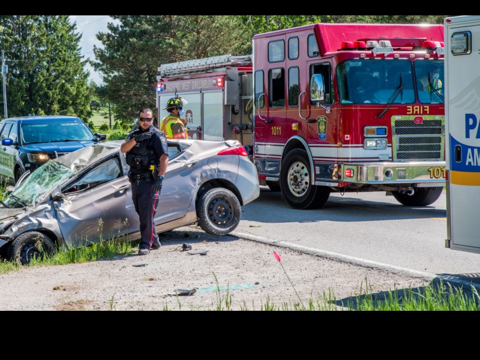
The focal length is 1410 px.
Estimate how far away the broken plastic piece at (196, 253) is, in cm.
1739.1
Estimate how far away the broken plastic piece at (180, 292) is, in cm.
1332.0
